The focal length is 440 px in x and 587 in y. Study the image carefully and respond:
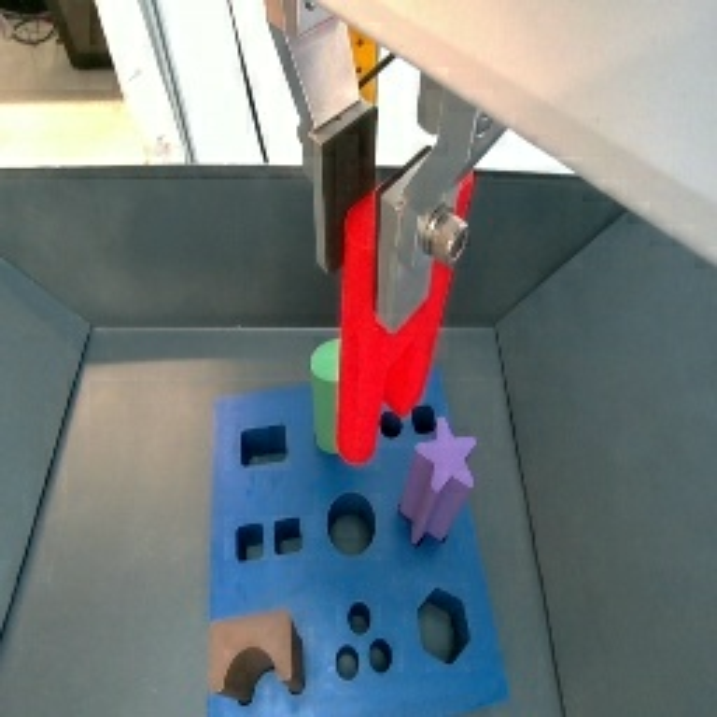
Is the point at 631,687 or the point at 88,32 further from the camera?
the point at 88,32

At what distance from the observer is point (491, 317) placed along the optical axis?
527mm

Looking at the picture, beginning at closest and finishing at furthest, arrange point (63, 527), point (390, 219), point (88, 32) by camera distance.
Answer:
1. point (390, 219)
2. point (63, 527)
3. point (88, 32)

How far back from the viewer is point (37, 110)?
5.505 ft

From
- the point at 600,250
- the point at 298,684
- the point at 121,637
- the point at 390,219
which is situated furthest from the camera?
the point at 600,250

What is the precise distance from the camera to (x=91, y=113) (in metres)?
1.679

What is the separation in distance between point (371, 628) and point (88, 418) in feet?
1.126

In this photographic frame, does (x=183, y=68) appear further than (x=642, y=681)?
Yes

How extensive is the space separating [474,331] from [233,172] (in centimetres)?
30.7

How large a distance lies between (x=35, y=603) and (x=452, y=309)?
477 mm

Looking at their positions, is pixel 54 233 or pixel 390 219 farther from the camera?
pixel 54 233

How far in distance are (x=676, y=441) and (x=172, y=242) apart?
0.492 metres

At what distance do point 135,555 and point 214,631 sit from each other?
0.203m

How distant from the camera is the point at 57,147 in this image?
1589 mm

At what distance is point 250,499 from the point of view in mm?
390

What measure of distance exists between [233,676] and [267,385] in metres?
0.262

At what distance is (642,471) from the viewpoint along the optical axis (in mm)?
371

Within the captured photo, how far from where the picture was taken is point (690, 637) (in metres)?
0.320

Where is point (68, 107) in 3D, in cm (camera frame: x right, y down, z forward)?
(-110.0, -73.4, 168.9)

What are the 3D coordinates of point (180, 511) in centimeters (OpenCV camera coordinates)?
(-16.9, 11.4, 43.3)

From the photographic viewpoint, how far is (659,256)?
403 millimetres

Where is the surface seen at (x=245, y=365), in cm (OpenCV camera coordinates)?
(-12.1, 0.6, 50.2)

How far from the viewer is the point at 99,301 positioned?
498 millimetres
